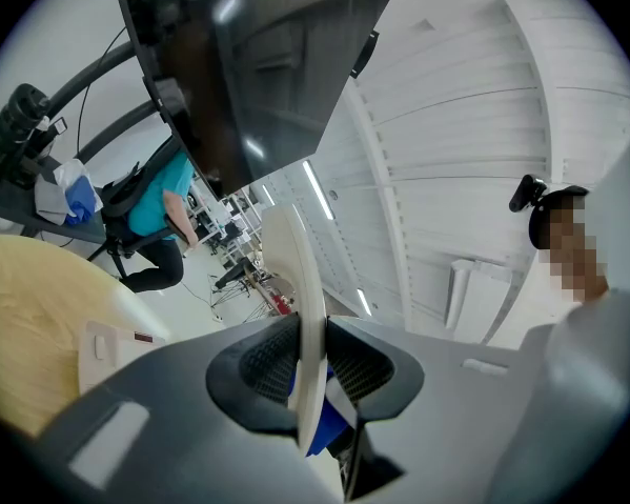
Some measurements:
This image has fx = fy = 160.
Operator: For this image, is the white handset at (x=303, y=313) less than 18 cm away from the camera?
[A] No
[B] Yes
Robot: B
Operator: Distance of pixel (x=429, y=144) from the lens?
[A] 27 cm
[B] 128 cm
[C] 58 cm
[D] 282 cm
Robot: B
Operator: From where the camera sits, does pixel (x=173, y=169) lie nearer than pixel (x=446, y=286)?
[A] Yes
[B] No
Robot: A
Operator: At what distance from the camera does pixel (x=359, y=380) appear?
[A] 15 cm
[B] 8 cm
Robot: B
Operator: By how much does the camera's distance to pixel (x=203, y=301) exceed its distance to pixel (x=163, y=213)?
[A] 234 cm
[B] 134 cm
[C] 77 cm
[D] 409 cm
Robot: B
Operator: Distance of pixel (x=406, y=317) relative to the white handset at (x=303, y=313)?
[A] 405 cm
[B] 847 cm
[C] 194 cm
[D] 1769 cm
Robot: A
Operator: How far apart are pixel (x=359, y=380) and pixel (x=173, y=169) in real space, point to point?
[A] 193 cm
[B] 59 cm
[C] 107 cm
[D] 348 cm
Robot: C
